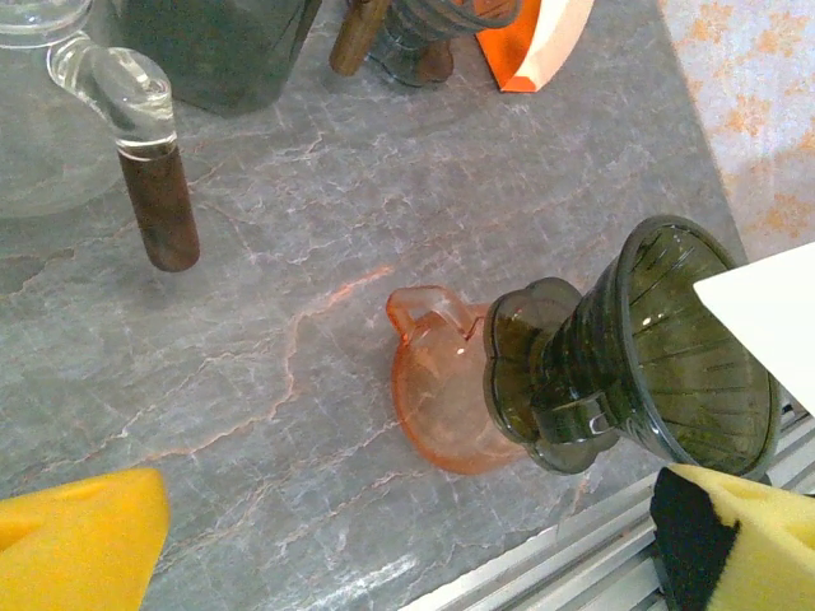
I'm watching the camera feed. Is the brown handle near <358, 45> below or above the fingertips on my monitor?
The brown handle near <358, 45> appears above the fingertips in the picture.
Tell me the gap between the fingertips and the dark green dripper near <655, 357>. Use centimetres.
I'd put it at 18.5 centimetres.
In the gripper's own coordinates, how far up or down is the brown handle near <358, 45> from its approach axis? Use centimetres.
In the end effector's frame, the vertical correction needed to align with the brown handle near <358, 45> is 8.3 centimetres up.
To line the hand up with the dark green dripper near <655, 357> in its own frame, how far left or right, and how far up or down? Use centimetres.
Move the gripper 11.6 centimetres to the right and 5.2 centimetres down.
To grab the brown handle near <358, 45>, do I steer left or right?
Left!
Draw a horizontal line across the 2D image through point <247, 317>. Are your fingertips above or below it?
In the 2D image, the fingertips are below point <247, 317>.
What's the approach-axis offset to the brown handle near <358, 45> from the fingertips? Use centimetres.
27.3 centimetres from the fingertips.
